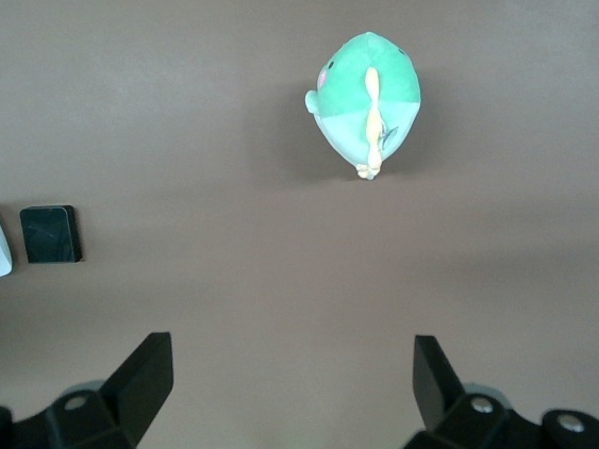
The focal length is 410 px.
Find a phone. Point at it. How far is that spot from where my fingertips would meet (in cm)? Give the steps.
Where the fingertips would meet: pixel (296, 345), depth ≈ 16.4 cm
Phone: pixel (51, 233), depth ≈ 59.1 cm
Forward = object depth - fingertip depth = 59.1 - 16.4 = 42.7 cm
Right of the fingertips ≈ -38.3 cm
Down from the fingertips ≈ -0.4 cm
Straight-line distance = √(forward² + right² + down²) = √(42.7² + (-38.3)² + (-0.4)²) = 57.4 cm
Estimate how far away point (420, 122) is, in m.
0.556
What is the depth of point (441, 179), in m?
0.568
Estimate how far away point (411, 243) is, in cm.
58.4
